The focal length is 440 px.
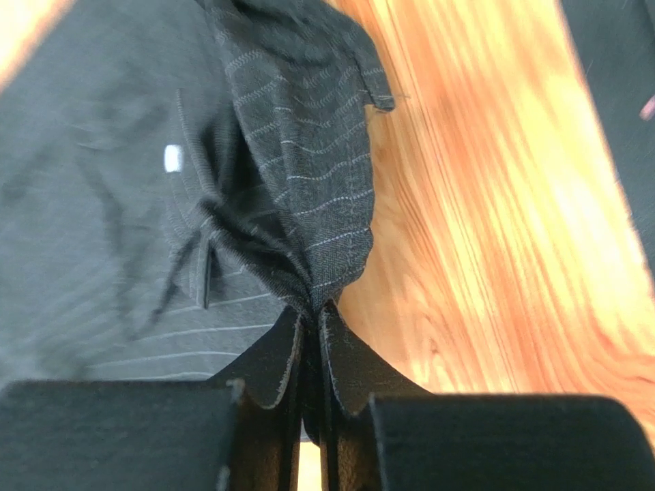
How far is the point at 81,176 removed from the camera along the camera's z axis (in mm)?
281

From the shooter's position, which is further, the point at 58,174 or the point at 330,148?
the point at 58,174

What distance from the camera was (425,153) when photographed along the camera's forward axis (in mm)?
175

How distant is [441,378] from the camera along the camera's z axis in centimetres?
19.1

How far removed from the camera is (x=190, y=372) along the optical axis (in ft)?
0.87

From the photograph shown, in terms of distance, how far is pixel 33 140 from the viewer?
29.8cm

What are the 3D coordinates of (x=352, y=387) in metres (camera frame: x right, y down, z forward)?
(0.004, 0.024, 0.074)

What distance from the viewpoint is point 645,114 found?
13.8 cm

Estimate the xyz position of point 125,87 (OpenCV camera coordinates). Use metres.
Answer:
(-0.115, -0.090, 0.248)

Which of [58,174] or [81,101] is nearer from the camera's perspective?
[81,101]

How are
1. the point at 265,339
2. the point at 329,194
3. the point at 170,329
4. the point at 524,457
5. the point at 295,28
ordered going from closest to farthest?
1. the point at 524,457
2. the point at 265,339
3. the point at 329,194
4. the point at 295,28
5. the point at 170,329

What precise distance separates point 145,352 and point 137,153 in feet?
0.41

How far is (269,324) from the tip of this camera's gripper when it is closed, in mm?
85

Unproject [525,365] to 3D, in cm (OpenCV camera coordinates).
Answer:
(7.7, 4.6, 17.2)

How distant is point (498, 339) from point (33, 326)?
327 millimetres

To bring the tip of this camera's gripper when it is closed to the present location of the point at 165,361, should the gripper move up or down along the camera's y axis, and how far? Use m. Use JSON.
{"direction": "down", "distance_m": 0.052}

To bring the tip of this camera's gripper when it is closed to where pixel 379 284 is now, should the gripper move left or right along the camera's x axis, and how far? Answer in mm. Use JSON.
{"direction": "right", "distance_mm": 28}

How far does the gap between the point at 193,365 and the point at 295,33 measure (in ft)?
0.63

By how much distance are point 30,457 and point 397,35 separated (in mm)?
177

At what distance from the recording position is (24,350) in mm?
334

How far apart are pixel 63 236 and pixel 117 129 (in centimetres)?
9.3

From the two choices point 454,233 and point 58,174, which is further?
point 58,174

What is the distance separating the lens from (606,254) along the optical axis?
0.494ft

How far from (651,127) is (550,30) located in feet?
0.14

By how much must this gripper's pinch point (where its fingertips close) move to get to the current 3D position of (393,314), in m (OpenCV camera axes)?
(0.034, 0.010, 0.048)

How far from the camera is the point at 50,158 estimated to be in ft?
0.96

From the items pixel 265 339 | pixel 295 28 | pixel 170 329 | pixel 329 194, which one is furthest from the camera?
pixel 170 329
